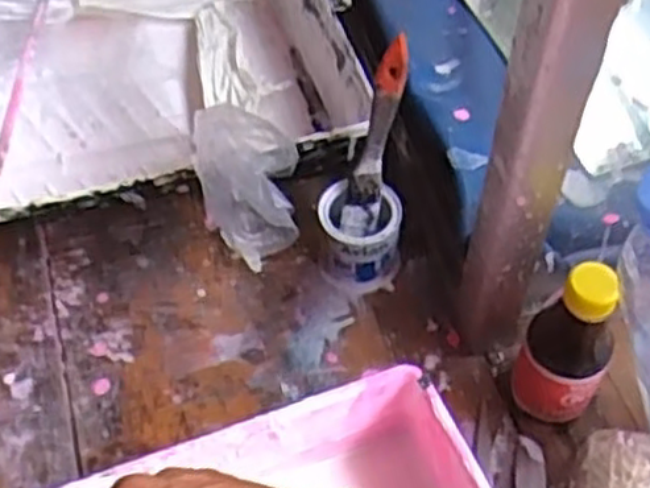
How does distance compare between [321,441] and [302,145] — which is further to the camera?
[302,145]

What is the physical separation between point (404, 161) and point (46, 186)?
0.852 ft

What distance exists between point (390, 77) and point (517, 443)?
256mm

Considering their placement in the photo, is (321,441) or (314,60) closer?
(321,441)

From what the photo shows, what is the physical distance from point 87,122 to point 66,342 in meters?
0.177

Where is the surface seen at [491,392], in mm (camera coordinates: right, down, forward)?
(110, 98, 614)

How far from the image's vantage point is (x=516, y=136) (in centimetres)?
46.4

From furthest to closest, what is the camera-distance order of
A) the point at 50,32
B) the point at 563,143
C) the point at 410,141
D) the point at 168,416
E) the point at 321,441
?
the point at 50,32, the point at 410,141, the point at 168,416, the point at 321,441, the point at 563,143

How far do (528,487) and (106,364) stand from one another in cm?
28.9

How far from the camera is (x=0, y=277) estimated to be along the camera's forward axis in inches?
26.56

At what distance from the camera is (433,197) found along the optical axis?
2.186ft

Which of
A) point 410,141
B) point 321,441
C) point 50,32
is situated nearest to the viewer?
point 321,441

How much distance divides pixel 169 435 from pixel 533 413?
23.5 centimetres

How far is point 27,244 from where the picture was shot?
2.268ft

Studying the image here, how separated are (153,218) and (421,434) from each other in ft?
0.885

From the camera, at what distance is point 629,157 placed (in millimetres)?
676

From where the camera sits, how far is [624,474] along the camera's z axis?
51.1cm

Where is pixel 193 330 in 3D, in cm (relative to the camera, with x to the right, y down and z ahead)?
(-9.1, 6.0, 64.8)

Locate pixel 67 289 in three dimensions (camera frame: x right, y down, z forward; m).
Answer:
(-0.183, 0.032, 0.669)

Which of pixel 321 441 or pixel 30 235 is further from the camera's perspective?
pixel 30 235

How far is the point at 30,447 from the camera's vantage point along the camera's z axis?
23.68 inches

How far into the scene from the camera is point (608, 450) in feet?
1.726

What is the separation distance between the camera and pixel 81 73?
29.41 inches
